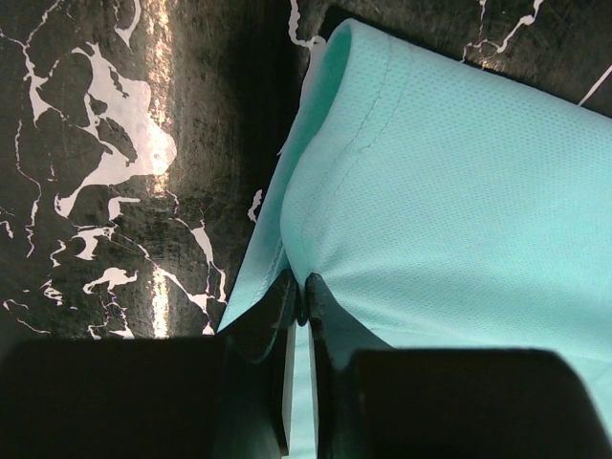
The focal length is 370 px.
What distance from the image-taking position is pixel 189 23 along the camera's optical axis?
97 mm

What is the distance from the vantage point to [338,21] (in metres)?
0.10

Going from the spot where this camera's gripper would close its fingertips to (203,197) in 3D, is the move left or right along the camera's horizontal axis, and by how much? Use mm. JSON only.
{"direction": "left", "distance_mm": 34}

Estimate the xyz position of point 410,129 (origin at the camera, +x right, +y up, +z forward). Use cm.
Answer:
(3.3, 3.3, 11.7)

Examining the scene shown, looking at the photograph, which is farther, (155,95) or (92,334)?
(92,334)

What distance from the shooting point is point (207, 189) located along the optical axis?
0.416 feet

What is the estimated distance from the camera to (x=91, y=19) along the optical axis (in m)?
0.09

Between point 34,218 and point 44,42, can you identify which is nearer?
point 44,42

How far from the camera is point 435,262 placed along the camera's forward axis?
152 millimetres

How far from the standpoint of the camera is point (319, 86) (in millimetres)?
107

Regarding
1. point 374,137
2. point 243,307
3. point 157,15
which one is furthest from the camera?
point 243,307

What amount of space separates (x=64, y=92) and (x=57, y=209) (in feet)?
0.14

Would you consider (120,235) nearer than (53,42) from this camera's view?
No

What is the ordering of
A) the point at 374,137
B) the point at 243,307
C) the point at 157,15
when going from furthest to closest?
the point at 243,307 > the point at 374,137 > the point at 157,15

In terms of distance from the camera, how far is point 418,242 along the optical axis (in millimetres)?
145

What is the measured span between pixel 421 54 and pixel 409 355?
0.10 metres

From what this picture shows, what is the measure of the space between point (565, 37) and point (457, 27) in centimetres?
3.5

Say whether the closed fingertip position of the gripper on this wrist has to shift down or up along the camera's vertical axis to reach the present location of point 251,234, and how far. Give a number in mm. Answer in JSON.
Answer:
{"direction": "up", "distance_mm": 19}

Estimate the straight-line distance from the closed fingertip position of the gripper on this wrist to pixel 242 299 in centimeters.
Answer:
2.8

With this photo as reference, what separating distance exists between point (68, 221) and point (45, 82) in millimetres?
47

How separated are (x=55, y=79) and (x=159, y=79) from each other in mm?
27

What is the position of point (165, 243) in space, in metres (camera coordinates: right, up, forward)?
(-0.053, -0.004, 0.138)

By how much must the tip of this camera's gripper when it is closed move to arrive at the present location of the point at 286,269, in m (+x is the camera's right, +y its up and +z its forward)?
(-0.006, 0.006, -0.008)

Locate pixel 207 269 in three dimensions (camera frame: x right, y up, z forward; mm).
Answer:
(-40, -14, 148)

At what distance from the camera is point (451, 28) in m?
0.10

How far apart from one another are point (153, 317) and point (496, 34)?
0.16m

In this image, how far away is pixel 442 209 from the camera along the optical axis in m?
0.14
